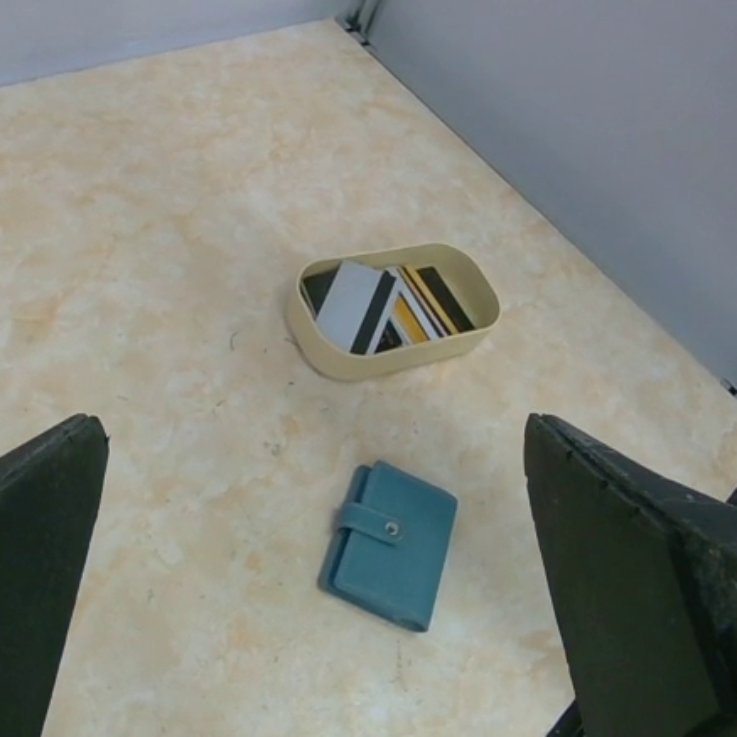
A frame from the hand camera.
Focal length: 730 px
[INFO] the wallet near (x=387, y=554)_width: 8 cm
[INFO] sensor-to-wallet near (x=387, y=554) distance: 51 cm
